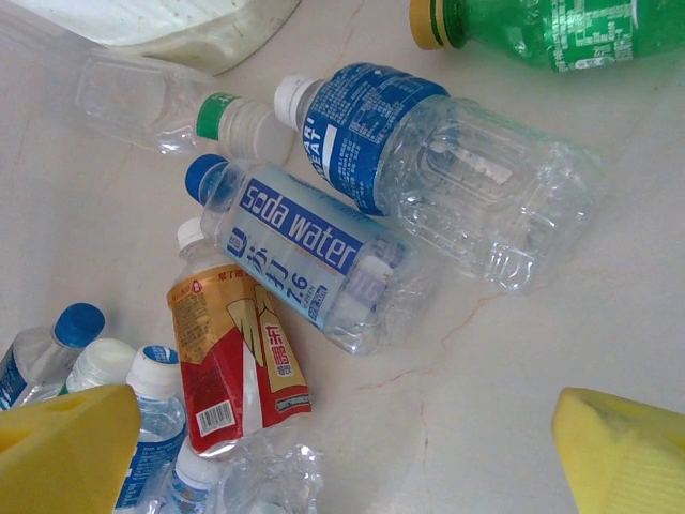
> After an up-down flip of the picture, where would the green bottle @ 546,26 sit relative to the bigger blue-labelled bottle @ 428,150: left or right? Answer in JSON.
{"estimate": "right"}
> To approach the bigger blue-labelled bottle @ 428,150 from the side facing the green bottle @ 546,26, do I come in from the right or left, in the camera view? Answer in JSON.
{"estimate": "right"}
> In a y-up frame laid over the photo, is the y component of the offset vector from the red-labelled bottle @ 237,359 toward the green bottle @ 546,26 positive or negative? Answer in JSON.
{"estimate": "positive"}
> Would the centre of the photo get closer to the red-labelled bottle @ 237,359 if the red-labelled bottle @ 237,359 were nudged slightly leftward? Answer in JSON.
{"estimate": "no"}
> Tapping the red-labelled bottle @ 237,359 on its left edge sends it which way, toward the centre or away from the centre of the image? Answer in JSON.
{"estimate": "toward the centre"}
